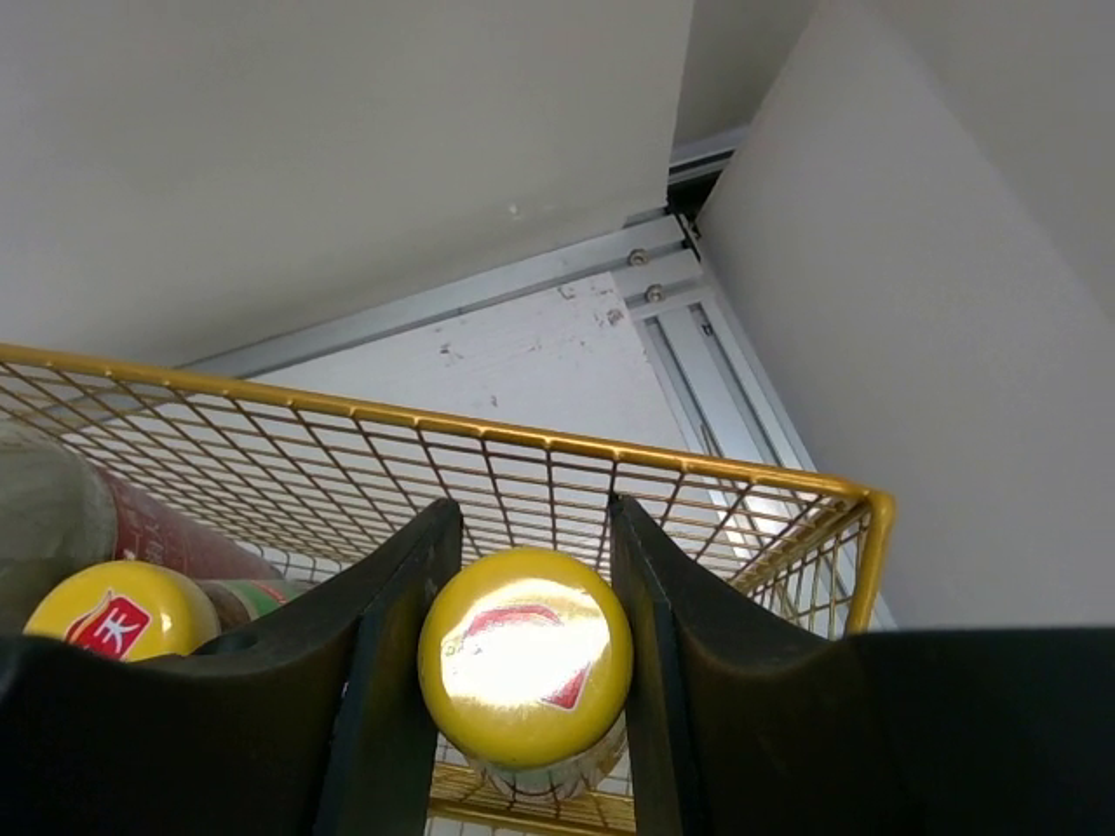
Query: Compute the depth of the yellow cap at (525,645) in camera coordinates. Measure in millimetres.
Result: 99 mm
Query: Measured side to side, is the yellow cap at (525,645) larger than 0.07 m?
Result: no
